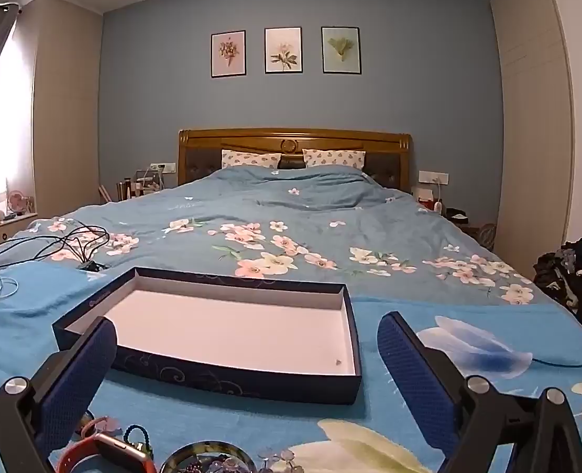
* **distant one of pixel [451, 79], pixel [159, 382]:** pixel [451, 79]
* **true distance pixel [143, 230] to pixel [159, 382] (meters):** 0.92
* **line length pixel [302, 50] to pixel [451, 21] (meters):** 1.31
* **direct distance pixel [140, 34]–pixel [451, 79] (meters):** 2.71
